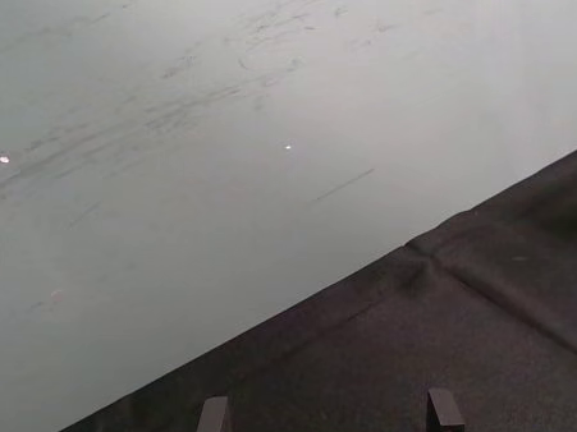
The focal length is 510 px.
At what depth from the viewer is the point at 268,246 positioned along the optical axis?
29.05 inches

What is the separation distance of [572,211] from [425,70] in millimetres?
401

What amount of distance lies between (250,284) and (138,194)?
0.208 meters

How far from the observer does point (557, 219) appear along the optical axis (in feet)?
1.273

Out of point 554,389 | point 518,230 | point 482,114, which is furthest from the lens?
point 482,114

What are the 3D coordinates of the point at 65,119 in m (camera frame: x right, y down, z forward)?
(-0.265, -0.115, 0.608)

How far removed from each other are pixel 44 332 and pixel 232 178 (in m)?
0.322

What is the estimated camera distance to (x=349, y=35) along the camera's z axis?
0.679 m

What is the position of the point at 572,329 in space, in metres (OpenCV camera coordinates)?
(0.170, 0.068, 0.293)

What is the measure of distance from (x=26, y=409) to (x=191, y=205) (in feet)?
1.190

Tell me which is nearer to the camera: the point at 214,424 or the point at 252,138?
the point at 214,424

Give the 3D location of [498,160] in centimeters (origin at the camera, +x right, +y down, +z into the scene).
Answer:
(34.8, -9.2, 82.0)

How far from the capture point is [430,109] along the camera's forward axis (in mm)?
751

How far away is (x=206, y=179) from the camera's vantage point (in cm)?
68.0

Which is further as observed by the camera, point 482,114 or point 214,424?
point 482,114

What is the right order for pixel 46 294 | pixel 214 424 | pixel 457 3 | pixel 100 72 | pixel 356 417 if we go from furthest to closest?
1. pixel 457 3
2. pixel 46 294
3. pixel 100 72
4. pixel 356 417
5. pixel 214 424

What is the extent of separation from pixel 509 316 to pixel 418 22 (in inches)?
20.18

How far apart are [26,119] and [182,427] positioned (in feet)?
1.386

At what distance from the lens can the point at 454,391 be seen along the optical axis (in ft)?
0.950

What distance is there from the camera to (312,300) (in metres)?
0.427

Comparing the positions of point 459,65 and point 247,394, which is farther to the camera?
point 459,65

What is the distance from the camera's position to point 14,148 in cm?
60.0

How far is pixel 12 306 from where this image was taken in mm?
654
